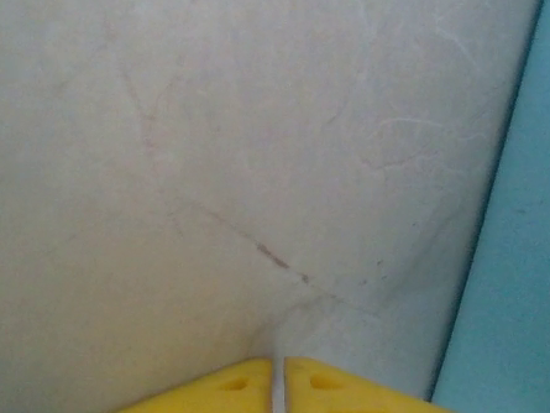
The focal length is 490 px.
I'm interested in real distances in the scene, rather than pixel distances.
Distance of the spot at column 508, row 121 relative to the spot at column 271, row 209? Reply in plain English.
Going straight from the spot at column 271, row 209 to the spot at column 508, row 121 covers 0.090 m.
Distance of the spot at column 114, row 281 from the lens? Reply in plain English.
Seen from the camera, the spot at column 114, row 281 lies at a depth of 0.065 m.
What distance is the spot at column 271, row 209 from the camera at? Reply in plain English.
From the lens, the spot at column 271, row 209 is about 0.081 m away.
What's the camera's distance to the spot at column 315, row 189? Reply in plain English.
From where the picture was taken, the spot at column 315, row 189 is about 0.088 m away.
